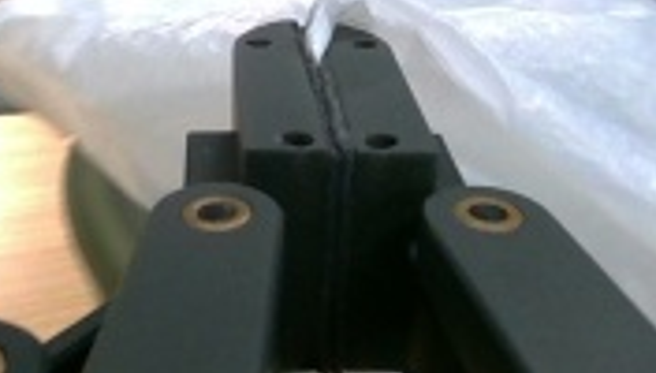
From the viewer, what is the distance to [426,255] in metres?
0.079

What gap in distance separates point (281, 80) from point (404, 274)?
0.029m

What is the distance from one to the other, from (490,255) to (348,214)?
1.9 cm

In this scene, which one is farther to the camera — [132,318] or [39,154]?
[39,154]

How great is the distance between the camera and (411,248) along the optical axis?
89mm

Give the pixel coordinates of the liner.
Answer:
(508, 42)

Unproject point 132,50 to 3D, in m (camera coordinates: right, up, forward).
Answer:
(-0.037, 0.026, 0.150)

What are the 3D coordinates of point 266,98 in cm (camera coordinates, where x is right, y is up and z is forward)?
(-0.7, 1.1, 9.6)

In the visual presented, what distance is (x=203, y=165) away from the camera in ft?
0.312

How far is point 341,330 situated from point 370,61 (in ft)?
0.127

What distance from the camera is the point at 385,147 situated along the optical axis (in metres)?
0.091

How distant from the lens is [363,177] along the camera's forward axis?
8.7cm

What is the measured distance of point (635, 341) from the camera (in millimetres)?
64

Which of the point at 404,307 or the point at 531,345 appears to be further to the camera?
the point at 404,307

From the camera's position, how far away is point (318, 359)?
94 millimetres

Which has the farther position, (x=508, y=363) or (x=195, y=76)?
(x=195, y=76)

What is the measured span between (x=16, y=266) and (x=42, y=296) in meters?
0.029

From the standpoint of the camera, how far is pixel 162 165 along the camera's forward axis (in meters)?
0.147
